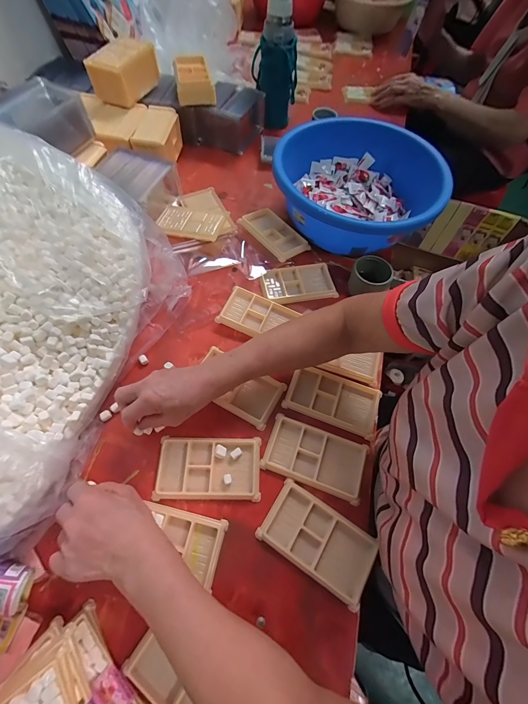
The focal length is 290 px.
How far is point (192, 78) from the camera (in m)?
0.67
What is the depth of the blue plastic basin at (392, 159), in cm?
59.3
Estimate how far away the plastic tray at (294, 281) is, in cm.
54.9
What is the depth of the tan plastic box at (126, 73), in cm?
65.5
